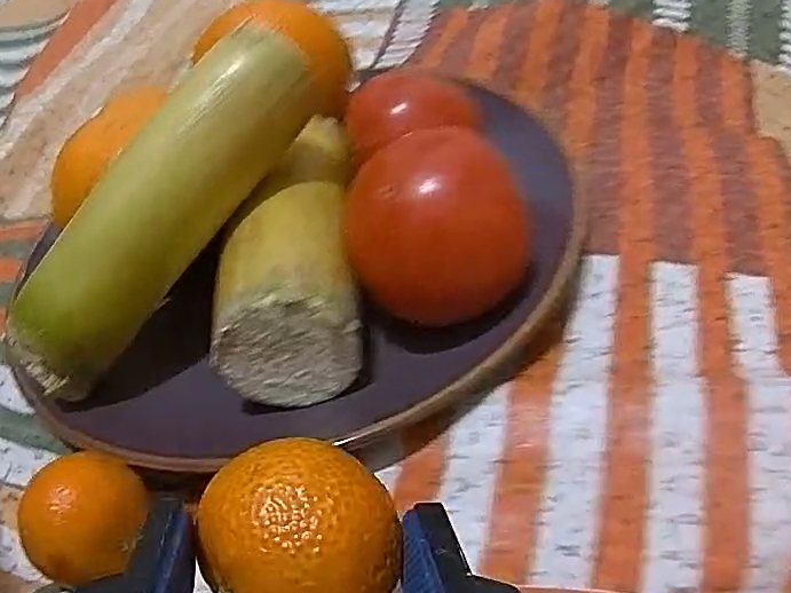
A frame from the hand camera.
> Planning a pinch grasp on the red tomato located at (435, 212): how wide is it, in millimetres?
Best guess: 46 mm.
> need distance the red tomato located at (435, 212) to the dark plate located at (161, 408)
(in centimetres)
That's roughly 9.2 cm.
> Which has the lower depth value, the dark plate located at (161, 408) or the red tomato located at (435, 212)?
The red tomato.
